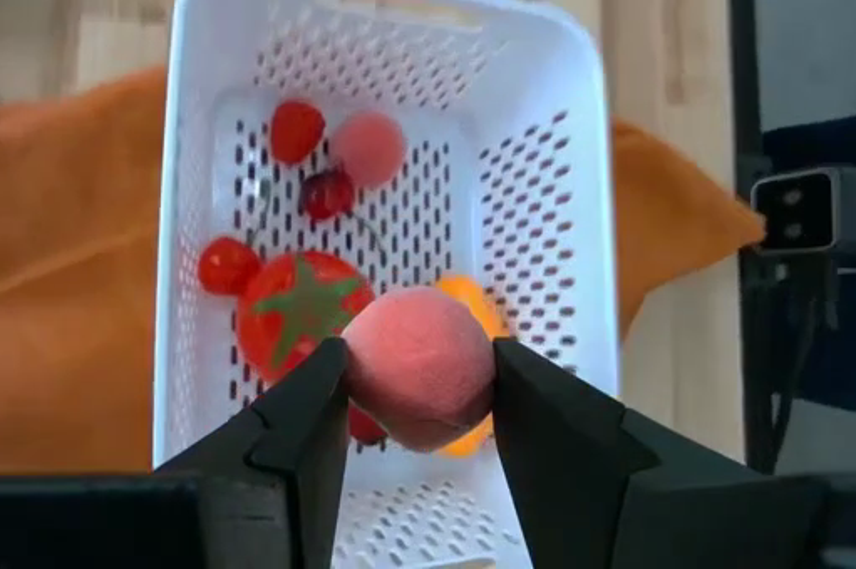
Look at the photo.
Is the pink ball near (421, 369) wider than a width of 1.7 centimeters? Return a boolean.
true

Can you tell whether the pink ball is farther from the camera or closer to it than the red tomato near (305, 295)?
closer

